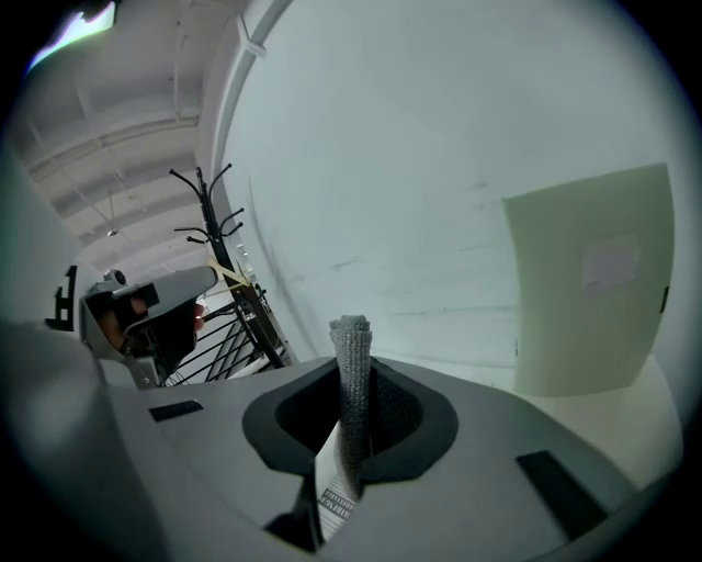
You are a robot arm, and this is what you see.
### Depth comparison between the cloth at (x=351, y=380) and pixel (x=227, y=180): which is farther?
Pixel (x=227, y=180) lies farther out.

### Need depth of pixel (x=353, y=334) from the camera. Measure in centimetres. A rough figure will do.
9 centimeters, roughly.

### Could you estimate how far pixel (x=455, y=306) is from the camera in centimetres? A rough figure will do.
Approximately 28 centimeters.

